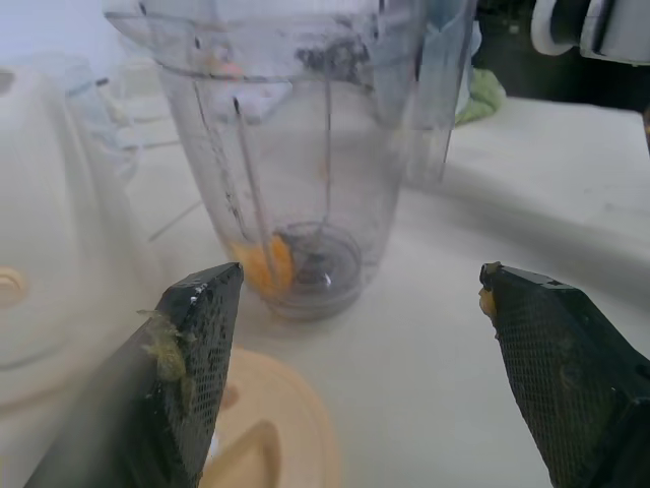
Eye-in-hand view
Looking through the camera, point (x=40, y=151) is about 17.5 centimeters away.
Looking through the camera, point (x=356, y=157) is about 17.6 centimeters away.
Looking through the camera, point (x=303, y=94) is about 14.4 centimeters away.
Looking through the camera, point (x=242, y=383) is about 20.3 centimeters away.
Looking through the camera, point (x=594, y=442) is about 6.1 centimeters away.
Looking through the camera, point (x=76, y=138) is about 19.7 centimeters away.
The distance separating point (x=356, y=157) and point (x=91, y=283) is roughly 15.0 centimeters.
The vector from point (x=303, y=94) to point (x=242, y=383) has a length of 14.2 centimeters.
